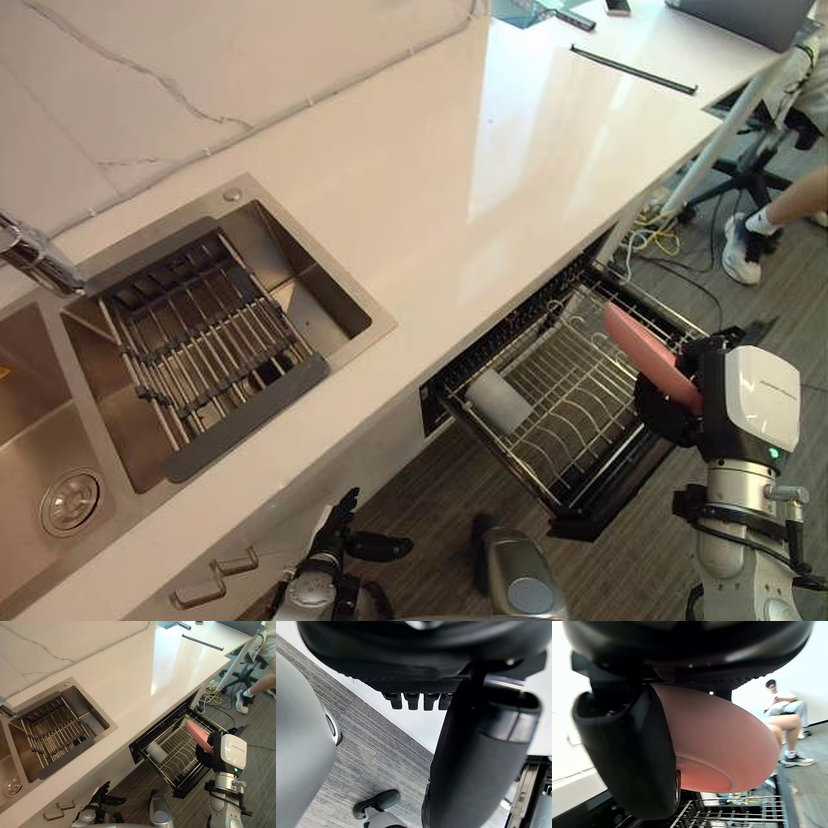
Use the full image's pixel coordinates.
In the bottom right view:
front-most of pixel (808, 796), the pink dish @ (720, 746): The pink dish @ (720, 746).
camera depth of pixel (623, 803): 6.6 centimetres.
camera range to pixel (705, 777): 12.6 centimetres.
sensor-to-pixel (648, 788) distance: 6.2 centimetres.
